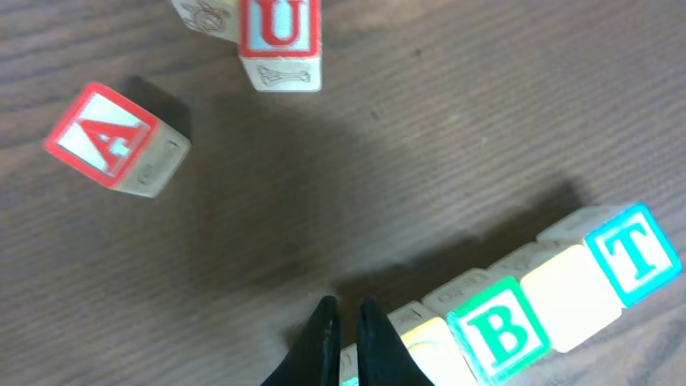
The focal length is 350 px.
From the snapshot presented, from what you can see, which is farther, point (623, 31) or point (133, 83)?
point (623, 31)

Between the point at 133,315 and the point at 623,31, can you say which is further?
the point at 623,31

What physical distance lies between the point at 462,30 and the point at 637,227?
0.113 metres

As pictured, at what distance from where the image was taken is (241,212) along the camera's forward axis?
0.493 feet

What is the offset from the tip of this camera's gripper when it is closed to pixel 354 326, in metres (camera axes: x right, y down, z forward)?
(0.005, 0.023, 0.053)

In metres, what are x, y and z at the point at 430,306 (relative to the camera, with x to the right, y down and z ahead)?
(0.034, 0.045, 0.138)

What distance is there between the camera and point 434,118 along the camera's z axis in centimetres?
16.2

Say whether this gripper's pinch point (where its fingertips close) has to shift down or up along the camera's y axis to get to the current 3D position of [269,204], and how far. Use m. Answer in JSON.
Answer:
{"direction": "up", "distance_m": 0.029}

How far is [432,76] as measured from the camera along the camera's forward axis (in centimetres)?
16.5

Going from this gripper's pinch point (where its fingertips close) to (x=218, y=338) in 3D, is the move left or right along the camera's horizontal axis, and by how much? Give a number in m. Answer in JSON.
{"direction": "left", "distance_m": 0.052}

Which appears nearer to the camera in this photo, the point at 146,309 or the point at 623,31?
the point at 146,309

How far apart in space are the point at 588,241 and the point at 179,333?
165mm

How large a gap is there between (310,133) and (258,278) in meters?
0.067

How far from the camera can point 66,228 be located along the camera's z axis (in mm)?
144

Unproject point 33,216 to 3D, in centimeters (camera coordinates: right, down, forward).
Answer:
(-13.0, 0.9, 14.4)

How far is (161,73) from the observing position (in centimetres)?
15.5

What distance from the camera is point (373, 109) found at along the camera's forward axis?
16.0 cm

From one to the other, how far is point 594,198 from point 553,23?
3.54 inches

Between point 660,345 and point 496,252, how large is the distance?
3.44 inches

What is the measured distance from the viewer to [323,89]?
16.0cm

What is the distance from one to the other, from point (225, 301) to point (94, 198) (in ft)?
0.232

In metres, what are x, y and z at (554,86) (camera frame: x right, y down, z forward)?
(0.103, -0.052, 0.169)

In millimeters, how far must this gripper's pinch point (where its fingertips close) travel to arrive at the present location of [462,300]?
55

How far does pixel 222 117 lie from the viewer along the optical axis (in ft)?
0.507

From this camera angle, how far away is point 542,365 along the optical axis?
0.153 metres
